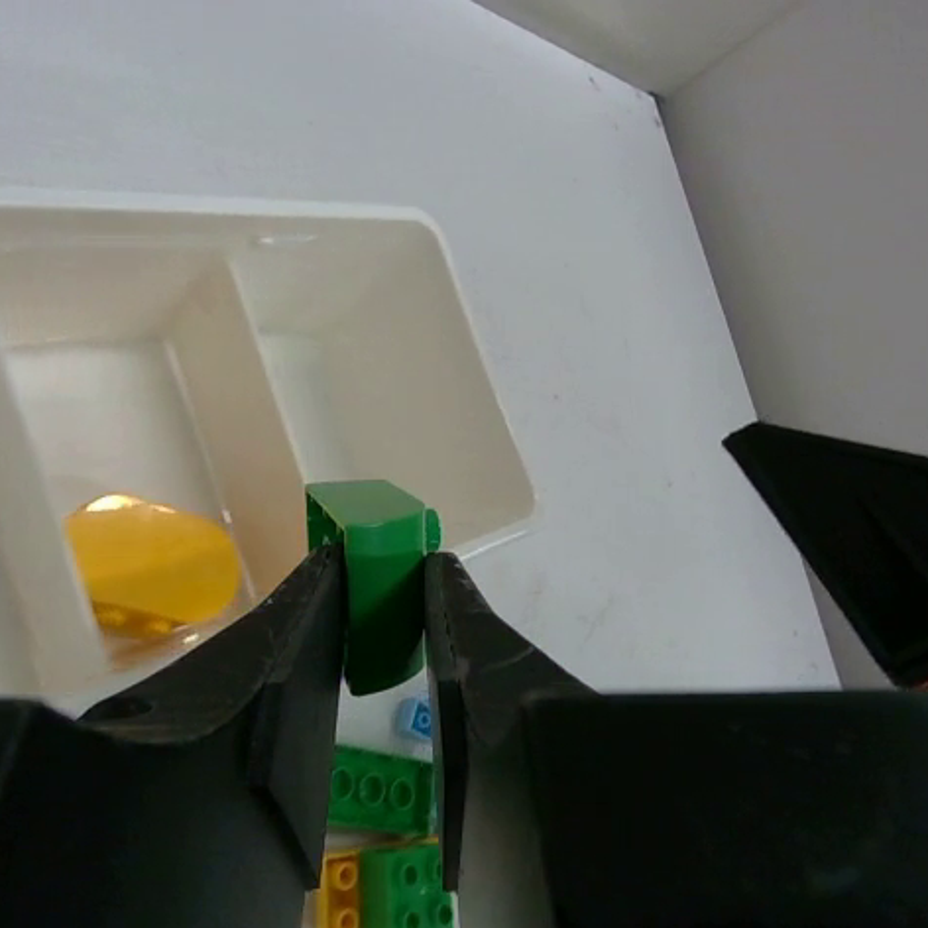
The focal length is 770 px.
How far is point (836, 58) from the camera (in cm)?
67.2
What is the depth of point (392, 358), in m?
0.35
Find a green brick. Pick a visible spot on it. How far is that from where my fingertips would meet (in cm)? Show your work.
Where the fingertips would meet: at (396, 567), depth ~ 14.9 cm
Green brick: at (380, 791), depth ~ 32.5 cm
Forward = object depth - fingertip depth = 32.5 - 14.9 = 17.6 cm
Right of the fingertips ~ -1.4 cm
Down from the fingertips ~ 11.4 cm
Distance = sqrt(forward**2 + right**2 + down**2) = sqrt(17.6**2 + (-1.4)**2 + 11.4**2) = 21.0 cm
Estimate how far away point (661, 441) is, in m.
0.57
